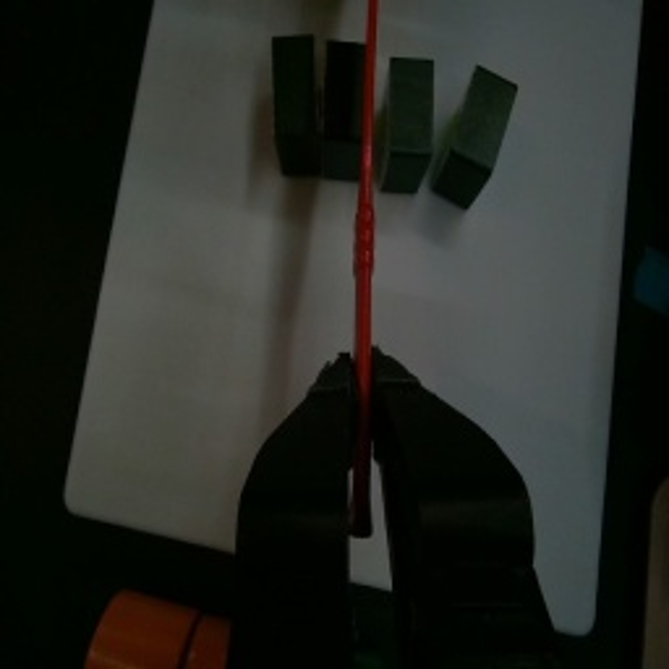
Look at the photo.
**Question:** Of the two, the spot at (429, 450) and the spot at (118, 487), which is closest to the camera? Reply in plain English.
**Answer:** Looks like the spot at (429, 450).

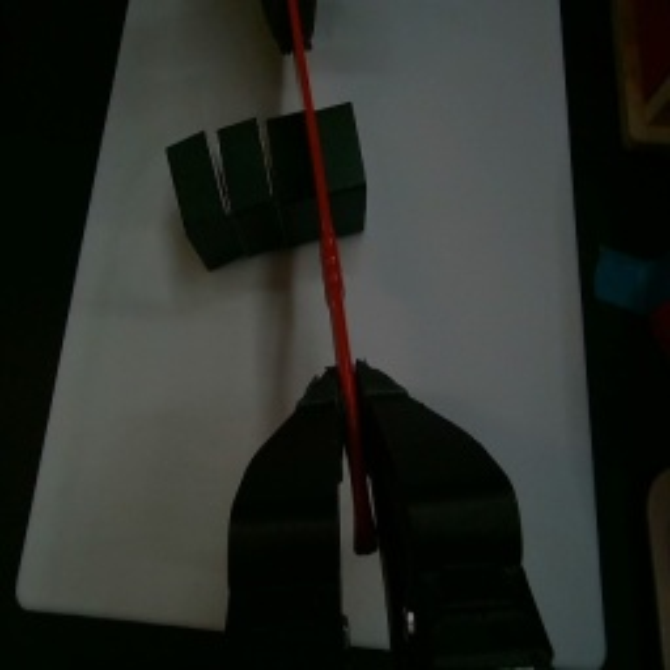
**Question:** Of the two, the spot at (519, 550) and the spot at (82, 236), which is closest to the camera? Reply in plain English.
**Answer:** Looks like the spot at (519, 550).

